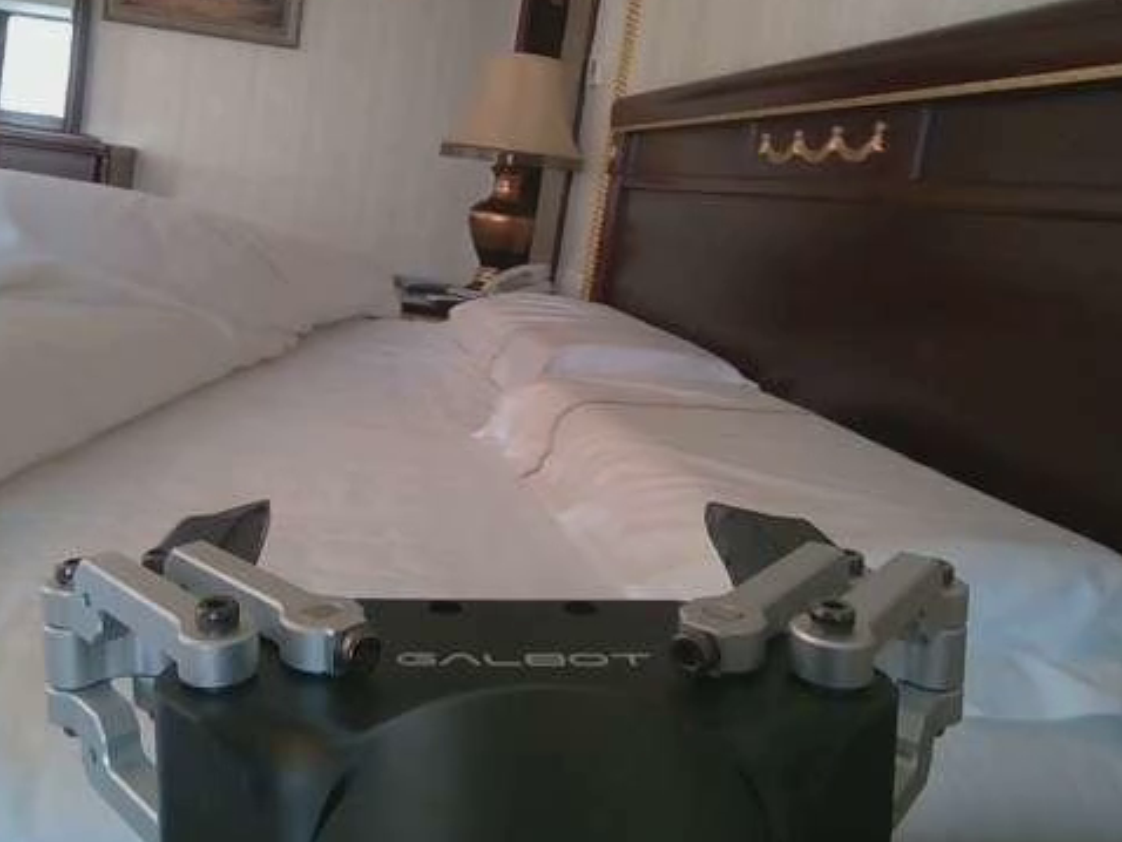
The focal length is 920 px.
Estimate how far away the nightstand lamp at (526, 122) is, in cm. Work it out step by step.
Real size ~ 57.0 cm
Edge pixels: (469, 232), (559, 61)
Size in pixels = sqrt((559 - 469)**2 + (232 - 61)**2) = 193 px
Depth = focal length * real size / size in pixels = 920 * 57.0 / 193 = 271.7 cm
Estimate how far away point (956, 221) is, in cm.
110.2
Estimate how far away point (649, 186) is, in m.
2.101
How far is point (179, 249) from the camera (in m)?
1.245
